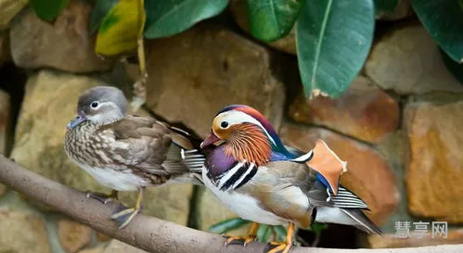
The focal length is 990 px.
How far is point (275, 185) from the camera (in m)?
1.771
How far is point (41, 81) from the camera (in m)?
2.386
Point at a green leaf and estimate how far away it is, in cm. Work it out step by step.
Position in the image: (227, 225)
Opposite edges: (209, 230), (249, 221)
Apparent size = √((249 − 209)² + (230 − 221)²) = 41 px
True size ≈ 9.3 cm
Distance = focal length × true size / apparent size = 990 × 9.3 / 41 = 224.6 cm
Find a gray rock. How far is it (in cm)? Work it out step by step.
Position in the image: (210, 77)
Opposite edges: (147, 71), (282, 84)
Apparent size = √((282 − 147)² + (84 − 71)²) = 136 px
True size ≈ 32.1 cm
Distance = focal length × true size / apparent size = 990 × 32.1 / 136 = 233.7 cm
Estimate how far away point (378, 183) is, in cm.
234.7
